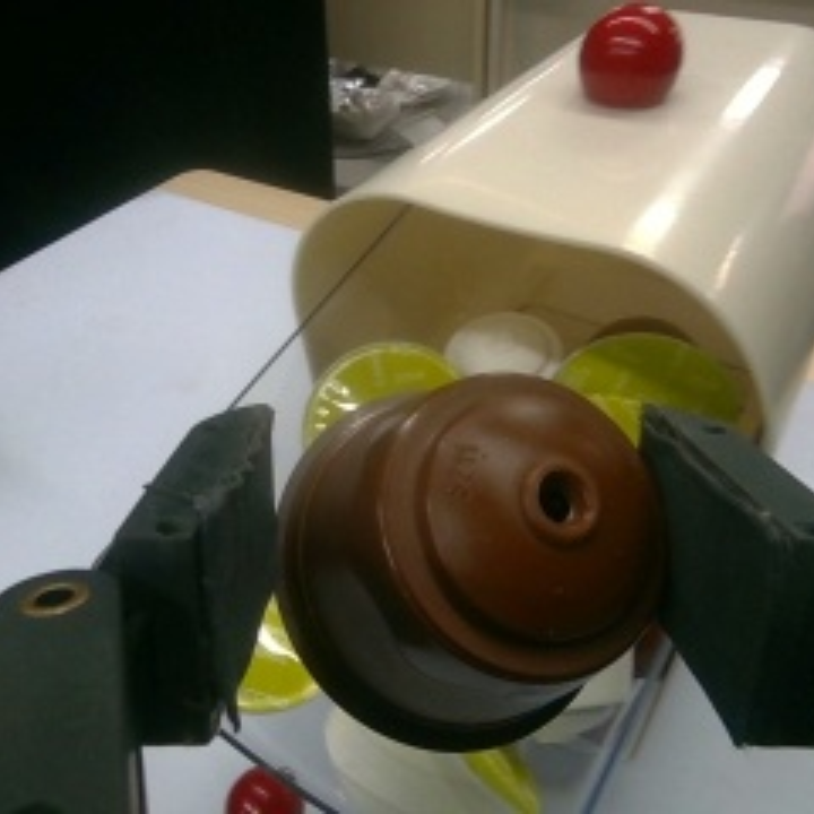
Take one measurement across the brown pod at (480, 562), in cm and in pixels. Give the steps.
Actual size ≈ 4.8 cm
Edges: (287, 616), (656, 513)
Apparent size = √((656 − 287)² + (616 − 513)²) = 383 px
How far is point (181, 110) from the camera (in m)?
1.04
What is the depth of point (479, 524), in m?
0.08
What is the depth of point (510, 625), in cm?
7.8
